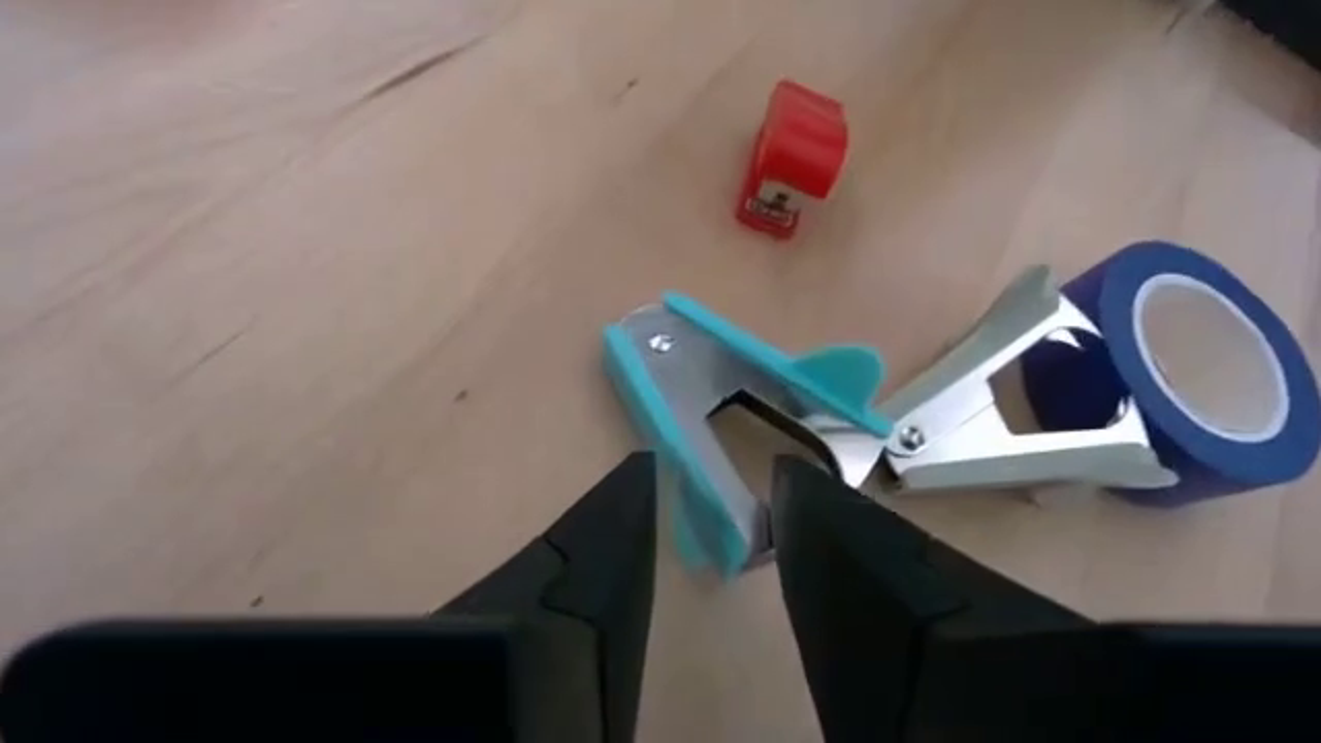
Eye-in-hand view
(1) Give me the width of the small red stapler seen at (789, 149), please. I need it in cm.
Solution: The small red stapler seen at (789, 149): about 2.1 centimeters.
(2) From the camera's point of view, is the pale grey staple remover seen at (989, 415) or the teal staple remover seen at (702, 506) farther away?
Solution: The pale grey staple remover lies farther out.
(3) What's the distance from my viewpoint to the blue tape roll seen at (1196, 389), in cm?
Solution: It's about 15.0 centimeters away.
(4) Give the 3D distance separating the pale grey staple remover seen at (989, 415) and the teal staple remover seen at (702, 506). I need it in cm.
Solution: Straight line: 6.7 centimeters.
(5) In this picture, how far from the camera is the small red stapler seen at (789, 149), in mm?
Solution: Roughly 150 millimeters from the viewpoint.
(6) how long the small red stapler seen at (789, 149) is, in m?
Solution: 0.036 meters or so.
